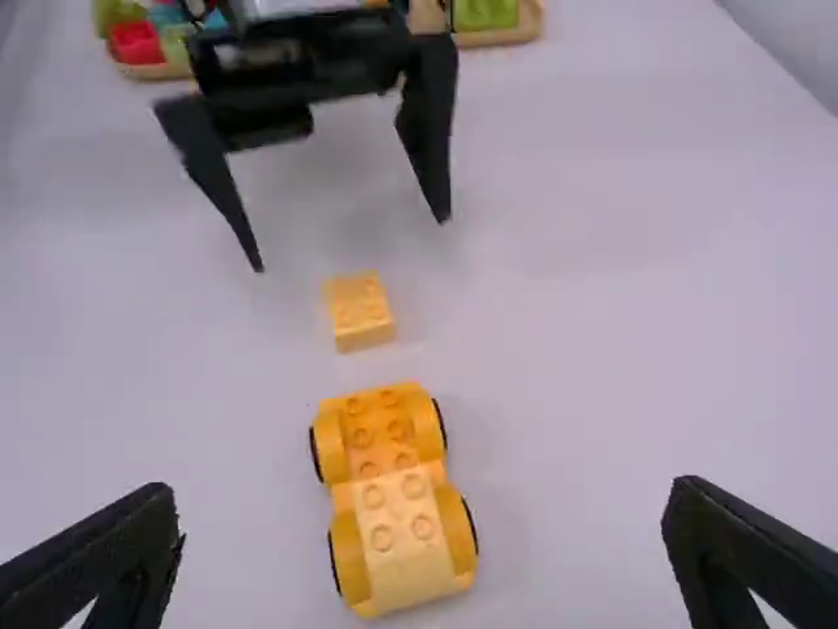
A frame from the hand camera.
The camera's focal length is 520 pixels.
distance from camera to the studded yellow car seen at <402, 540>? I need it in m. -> Approximately 0.196 m.
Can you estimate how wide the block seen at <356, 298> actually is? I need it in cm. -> Approximately 3.1 cm.
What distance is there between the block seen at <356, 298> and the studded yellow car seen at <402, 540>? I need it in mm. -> Best guess: 130 mm.
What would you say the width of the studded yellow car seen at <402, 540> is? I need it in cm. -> Probably around 5.0 cm.
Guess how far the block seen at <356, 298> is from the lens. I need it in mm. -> Roughly 279 mm from the viewpoint.
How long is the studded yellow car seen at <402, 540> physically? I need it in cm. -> close to 9.4 cm
